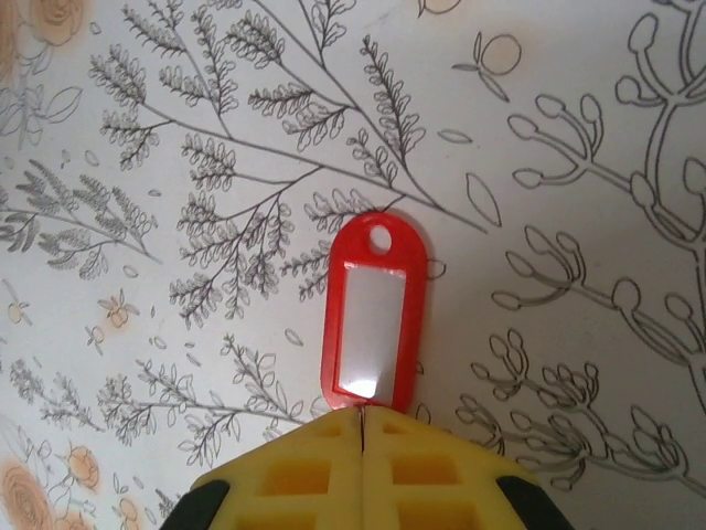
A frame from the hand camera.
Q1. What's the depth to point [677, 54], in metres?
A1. 0.066 metres

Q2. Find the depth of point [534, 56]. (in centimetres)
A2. 7.4 centimetres

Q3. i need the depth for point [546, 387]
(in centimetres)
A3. 8.2 centimetres

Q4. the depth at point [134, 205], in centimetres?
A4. 12.6 centimetres

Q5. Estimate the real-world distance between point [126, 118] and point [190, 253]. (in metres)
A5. 0.044 metres

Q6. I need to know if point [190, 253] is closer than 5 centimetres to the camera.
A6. no

